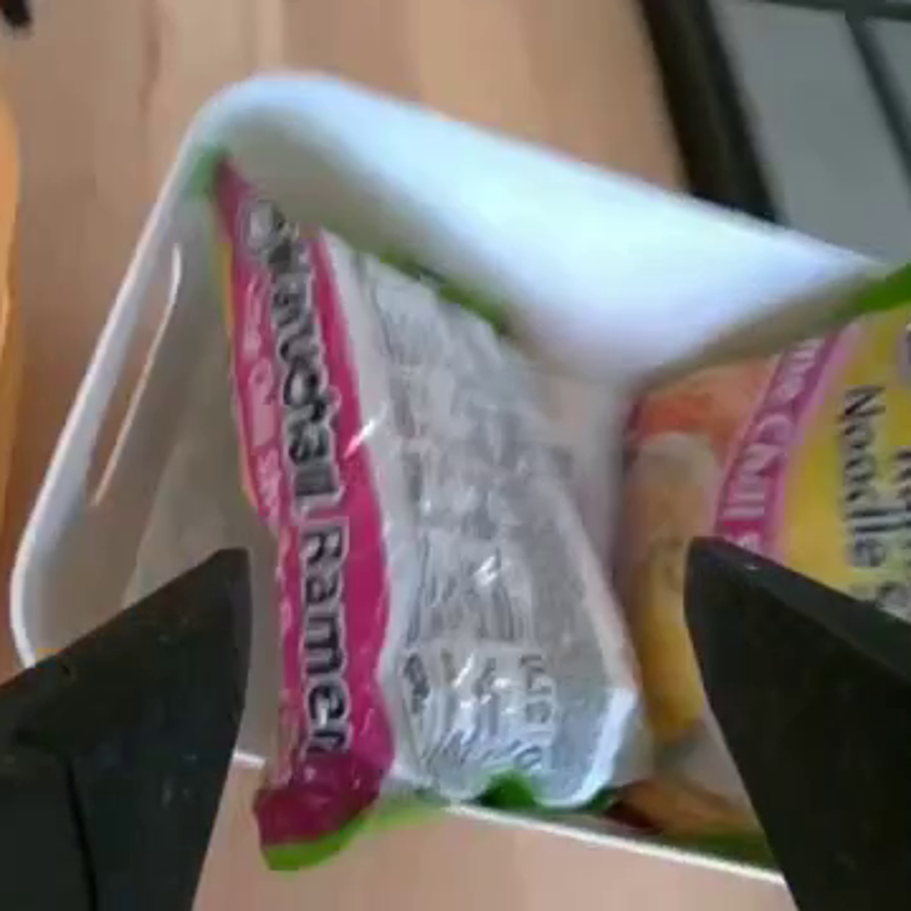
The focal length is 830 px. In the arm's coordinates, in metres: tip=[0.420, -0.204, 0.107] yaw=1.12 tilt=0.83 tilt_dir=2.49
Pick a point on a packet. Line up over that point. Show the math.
Packet: at (461, 681)
Spot straight below the gripper: (389, 655)
Gap right in the image ≈ 0.015 m
Gap up in the image ≈ -0.003 m
Image right, in the arm's axes = (cos(yaw), sin(yaw)) = (cos(1.12), sin(1.12)) = (0.436, 0.900)
Image up, in the arm's axes = (-sin(yaw), cos(yaw)) = (-0.900, 0.436)
Move = gap right · image right + gap up · image up = 0.015 · (0.436, 0.900) + (-0.003) · (-0.900, 0.436) = (0.009, 0.012) m
Target = tip + move = (0.420, -0.204) + (0.009, 0.012) = (0.429, -0.192) m
Length of the move = √(0.009² + 0.012²) = 0.015 m
Lined up to begin with (within 0.02 m)? 0.015 < 0.02, so yes
